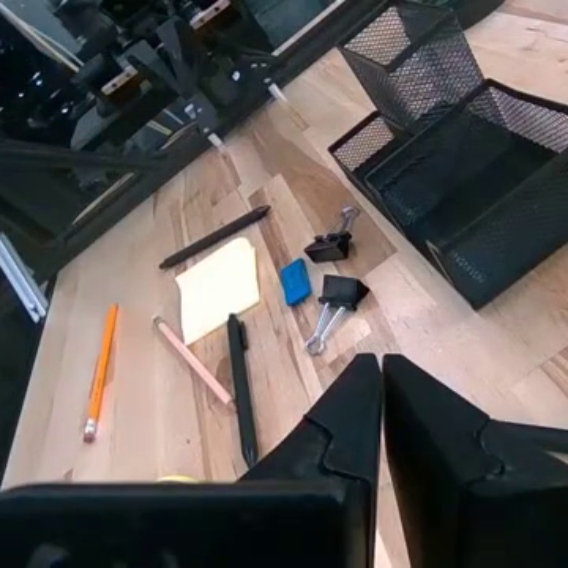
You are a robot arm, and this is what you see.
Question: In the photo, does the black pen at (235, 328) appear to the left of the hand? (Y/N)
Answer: Y

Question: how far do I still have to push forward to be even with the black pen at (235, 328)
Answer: 10.1 in

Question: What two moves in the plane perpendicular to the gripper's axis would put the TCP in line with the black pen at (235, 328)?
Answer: left: 3.5 in / down: 4.4 in

